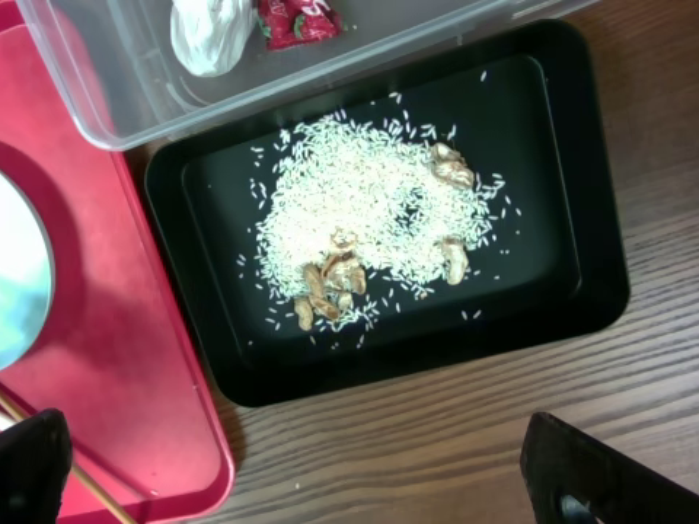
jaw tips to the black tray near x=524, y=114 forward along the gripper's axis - 9.5 inches
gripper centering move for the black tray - right 5.7 inches / up 1.3 inches
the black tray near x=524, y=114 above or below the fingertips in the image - above
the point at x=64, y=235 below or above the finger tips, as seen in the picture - above
